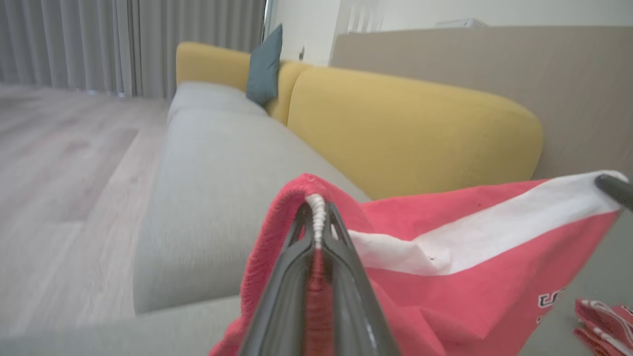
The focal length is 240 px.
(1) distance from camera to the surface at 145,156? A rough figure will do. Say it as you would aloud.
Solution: one hundred forty-two centimetres
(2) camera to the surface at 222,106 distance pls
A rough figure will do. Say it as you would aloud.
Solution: one hundred forty centimetres
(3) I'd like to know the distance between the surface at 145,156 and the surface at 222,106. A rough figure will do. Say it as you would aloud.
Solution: fifty-six centimetres
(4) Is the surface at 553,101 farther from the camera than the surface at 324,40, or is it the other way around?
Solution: the surface at 324,40
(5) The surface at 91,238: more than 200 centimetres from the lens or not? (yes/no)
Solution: no
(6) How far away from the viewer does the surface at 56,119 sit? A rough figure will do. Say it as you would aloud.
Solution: one hundred sixty-six centimetres
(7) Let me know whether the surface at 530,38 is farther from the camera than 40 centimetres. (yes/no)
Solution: yes
